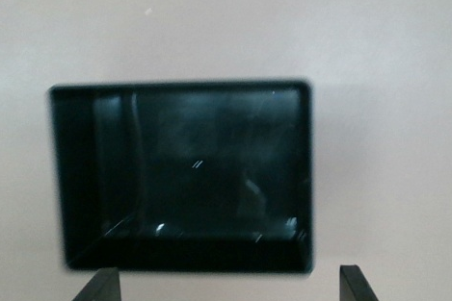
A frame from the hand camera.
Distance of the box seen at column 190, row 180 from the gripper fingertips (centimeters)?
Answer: 38.9 centimeters
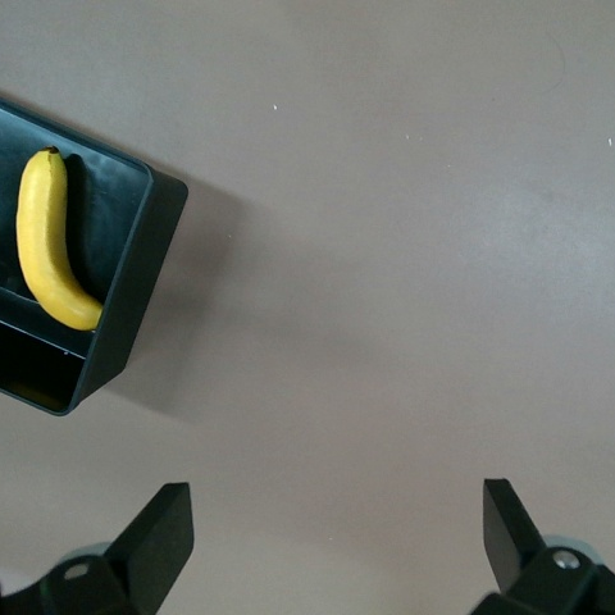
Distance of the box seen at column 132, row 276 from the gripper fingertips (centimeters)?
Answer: 36.5 centimeters
